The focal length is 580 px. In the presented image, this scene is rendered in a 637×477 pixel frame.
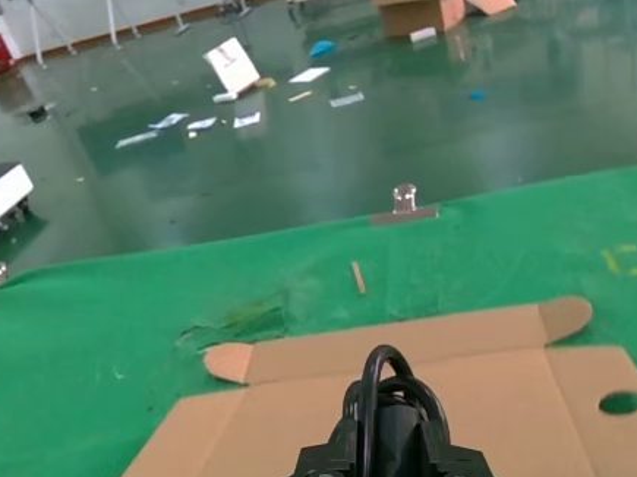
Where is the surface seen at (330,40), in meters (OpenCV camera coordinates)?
(0.102, -1.675, 4.807)

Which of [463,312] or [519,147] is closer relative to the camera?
[463,312]

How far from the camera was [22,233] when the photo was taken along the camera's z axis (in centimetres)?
289.0

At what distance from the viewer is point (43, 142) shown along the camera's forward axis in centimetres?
425.9

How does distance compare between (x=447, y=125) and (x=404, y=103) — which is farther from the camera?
(x=404, y=103)

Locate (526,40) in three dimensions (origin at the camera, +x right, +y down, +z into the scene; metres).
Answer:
(1.316, -1.257, 3.514)

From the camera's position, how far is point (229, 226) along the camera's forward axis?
7.816 feet

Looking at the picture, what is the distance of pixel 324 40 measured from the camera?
4.848m

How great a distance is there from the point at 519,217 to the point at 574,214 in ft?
0.172

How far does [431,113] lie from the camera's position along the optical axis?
288.4 cm

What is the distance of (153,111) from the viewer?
423.9cm

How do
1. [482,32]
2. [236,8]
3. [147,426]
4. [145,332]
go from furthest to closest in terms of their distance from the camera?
[236,8], [482,32], [145,332], [147,426]

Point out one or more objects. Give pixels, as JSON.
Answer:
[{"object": "cord", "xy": [384, 385]}]

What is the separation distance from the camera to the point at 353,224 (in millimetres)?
634

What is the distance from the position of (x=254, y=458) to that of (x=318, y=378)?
0.297 feet

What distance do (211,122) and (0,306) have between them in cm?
309.9

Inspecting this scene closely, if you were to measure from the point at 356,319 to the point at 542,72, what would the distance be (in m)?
2.920

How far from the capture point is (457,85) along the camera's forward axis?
3.126m
